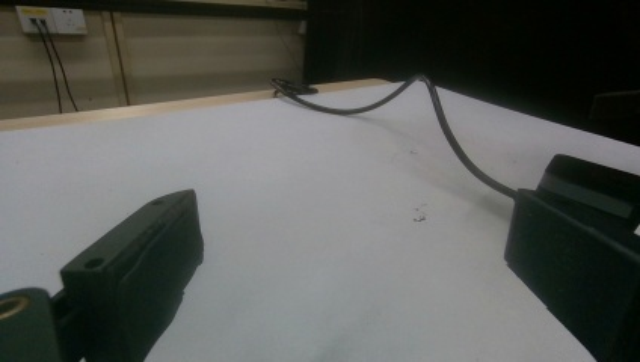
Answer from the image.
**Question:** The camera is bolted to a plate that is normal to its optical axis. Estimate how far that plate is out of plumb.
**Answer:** 31 deg

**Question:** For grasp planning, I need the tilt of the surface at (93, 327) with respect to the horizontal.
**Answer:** 73 deg

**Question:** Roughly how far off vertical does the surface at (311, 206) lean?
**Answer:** 90 deg

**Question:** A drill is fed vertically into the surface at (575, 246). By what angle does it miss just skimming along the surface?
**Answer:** 5 deg

